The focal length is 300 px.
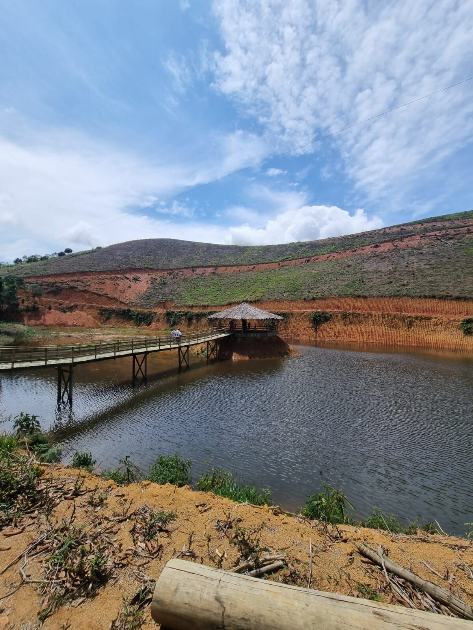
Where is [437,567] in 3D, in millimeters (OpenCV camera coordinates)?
(2771, 3482, 4145)

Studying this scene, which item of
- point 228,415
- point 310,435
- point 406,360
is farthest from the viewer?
point 406,360

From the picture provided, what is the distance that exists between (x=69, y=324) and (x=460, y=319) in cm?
5089

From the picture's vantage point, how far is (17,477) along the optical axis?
5770 mm

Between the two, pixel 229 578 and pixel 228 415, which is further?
pixel 228 415

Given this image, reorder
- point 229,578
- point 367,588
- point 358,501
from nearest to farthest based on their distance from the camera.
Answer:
point 229,578, point 367,588, point 358,501

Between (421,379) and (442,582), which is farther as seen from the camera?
(421,379)

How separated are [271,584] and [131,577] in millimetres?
1947

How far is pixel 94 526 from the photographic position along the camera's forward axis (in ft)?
15.6

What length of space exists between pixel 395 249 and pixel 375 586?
52.8 metres

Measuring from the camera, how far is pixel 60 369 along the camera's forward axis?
14391 mm

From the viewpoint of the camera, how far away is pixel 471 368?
2083 cm

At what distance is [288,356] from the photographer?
2612 cm

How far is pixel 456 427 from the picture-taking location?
11117 mm

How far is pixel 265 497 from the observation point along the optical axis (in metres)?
6.85

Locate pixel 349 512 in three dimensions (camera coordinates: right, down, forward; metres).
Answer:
(2.59, 4.53, 6.91)

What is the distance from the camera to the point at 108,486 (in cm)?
650

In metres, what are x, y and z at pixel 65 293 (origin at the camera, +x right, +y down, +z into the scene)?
(-29.64, -3.65, 52.09)

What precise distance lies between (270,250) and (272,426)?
68401 mm

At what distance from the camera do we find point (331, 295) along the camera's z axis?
4003 cm

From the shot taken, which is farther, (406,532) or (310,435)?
(310,435)

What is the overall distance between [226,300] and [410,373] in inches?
1239

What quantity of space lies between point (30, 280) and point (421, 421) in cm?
6354
